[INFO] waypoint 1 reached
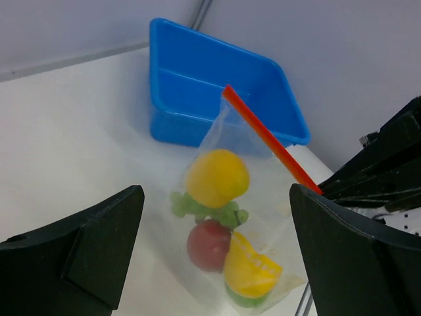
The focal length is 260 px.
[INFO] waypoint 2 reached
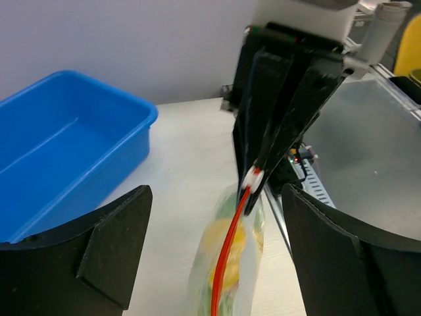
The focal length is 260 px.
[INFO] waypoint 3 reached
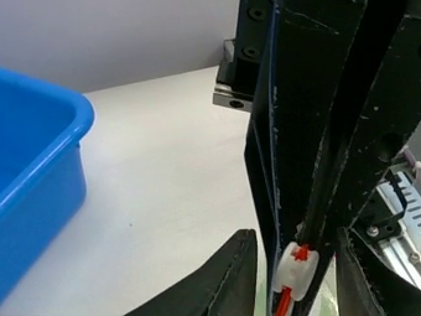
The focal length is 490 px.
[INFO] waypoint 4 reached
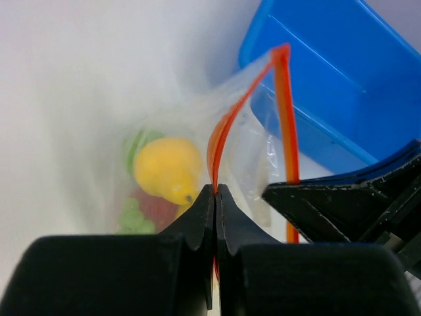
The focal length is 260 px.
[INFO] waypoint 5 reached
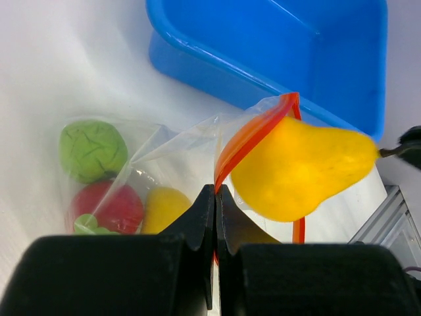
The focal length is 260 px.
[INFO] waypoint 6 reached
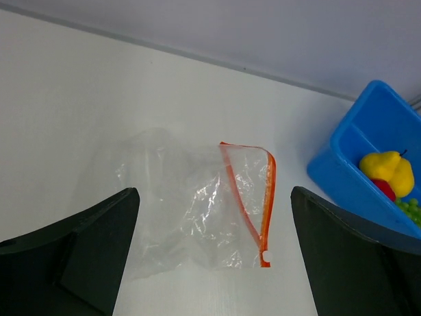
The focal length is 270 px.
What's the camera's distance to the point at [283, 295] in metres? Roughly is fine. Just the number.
0.46

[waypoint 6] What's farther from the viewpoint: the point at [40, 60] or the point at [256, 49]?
point at [256, 49]

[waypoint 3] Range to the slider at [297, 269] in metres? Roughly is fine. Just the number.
0.15

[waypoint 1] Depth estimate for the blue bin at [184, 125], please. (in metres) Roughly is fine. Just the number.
0.50

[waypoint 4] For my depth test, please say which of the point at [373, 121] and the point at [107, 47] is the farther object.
point at [373, 121]

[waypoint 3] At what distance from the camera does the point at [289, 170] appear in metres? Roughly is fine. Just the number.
0.15

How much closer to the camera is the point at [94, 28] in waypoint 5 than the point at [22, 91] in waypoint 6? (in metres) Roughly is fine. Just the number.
0.12

